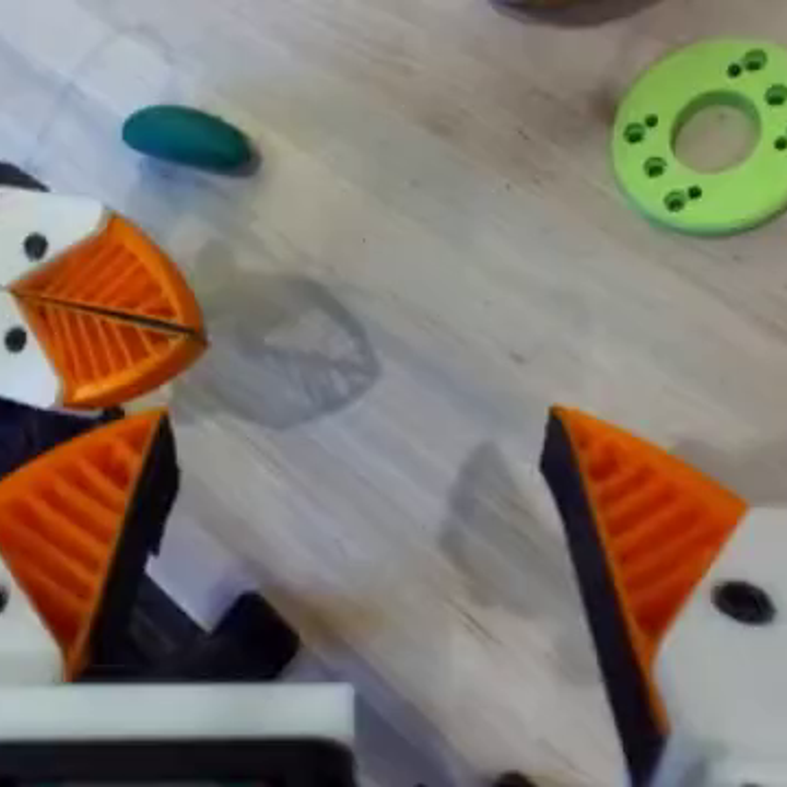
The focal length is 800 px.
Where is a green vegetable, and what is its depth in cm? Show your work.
Location: (189, 138)
Endpoints: (125, 121), (257, 154)
Size in the image = √((257 − 125)² + (154 − 121)²) = 136 px
Real size ≈ 8.4 cm
Depth = focal length × real size / size in the image = 800 × 8.4 / 136 = 49.4 cm
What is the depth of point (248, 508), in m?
0.472
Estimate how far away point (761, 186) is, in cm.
35.7
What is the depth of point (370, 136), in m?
0.452
